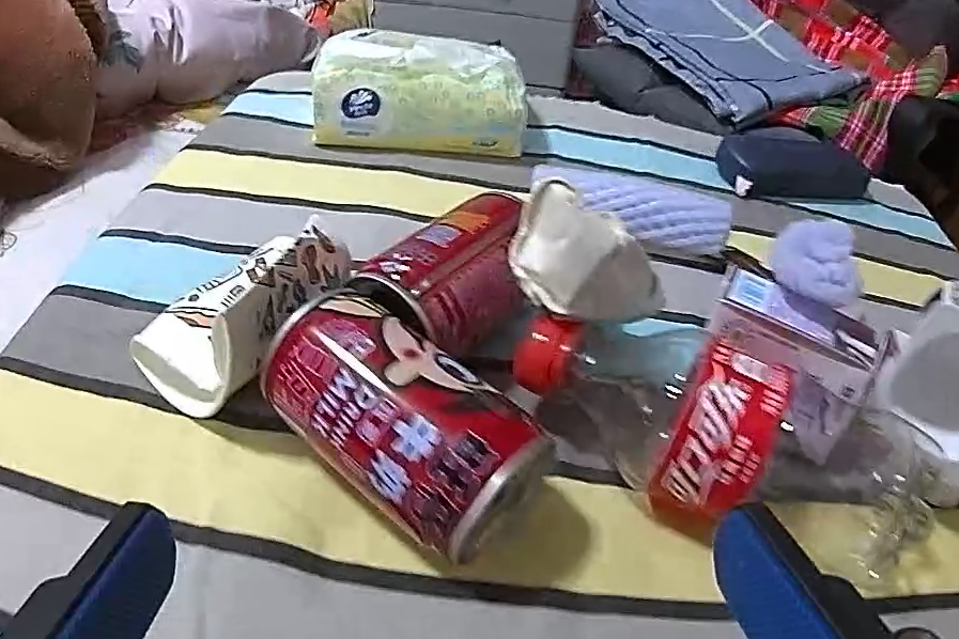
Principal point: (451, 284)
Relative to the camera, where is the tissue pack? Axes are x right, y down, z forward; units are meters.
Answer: (-0.018, -0.134, 0.380)
